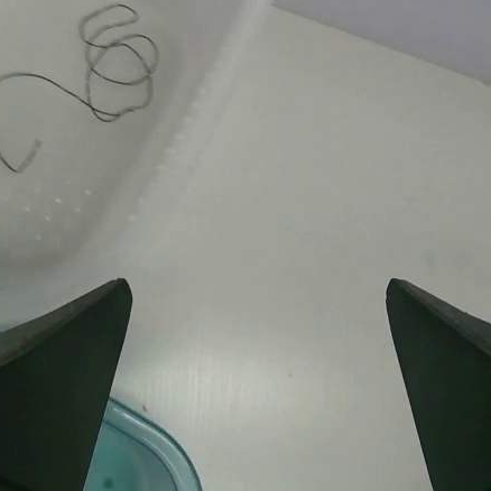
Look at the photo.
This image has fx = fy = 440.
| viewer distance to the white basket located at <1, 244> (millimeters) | 346 |
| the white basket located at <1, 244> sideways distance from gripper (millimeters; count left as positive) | 205 |
